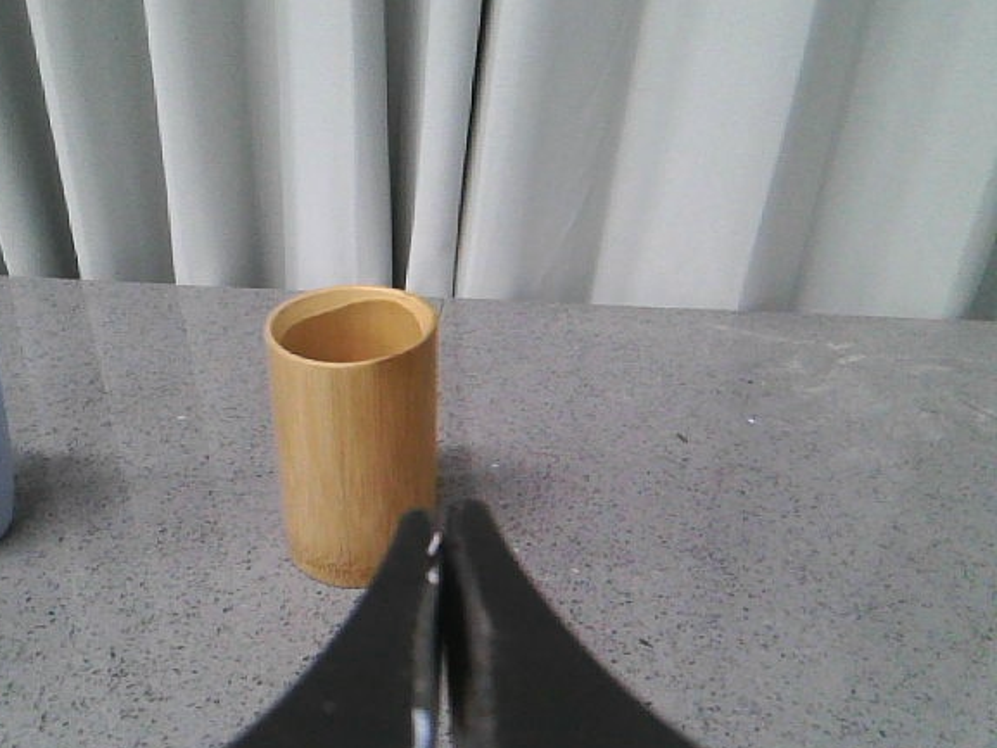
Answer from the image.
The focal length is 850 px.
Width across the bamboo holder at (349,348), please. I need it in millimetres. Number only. 73
